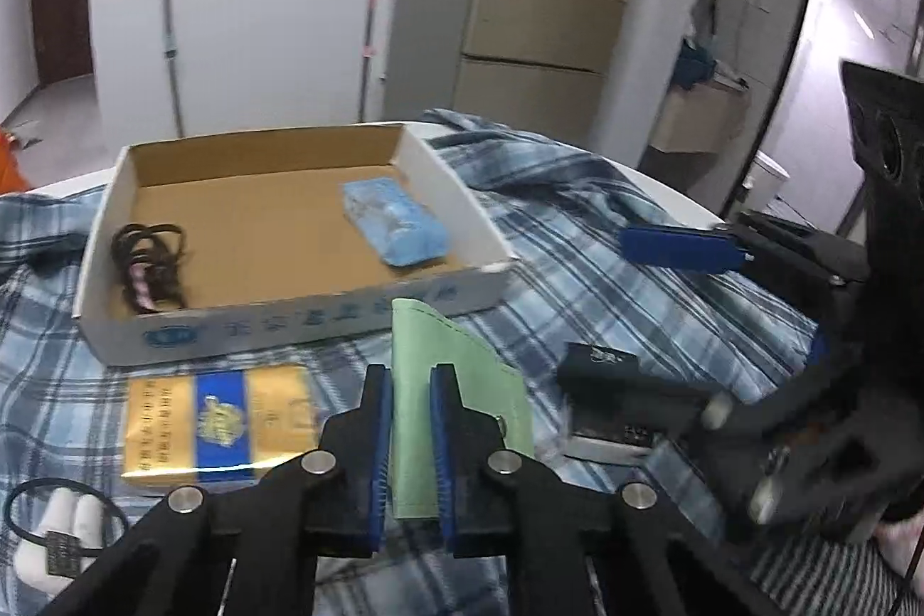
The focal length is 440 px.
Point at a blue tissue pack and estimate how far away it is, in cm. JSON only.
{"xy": [396, 219], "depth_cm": 27.8}
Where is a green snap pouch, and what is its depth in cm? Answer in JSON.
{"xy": [416, 401], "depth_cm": 12.0}
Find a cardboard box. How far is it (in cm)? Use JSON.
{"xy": [296, 331], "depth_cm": 21.6}
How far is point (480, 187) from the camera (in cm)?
38.8
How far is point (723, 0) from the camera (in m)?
1.653
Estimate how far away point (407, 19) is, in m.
1.173
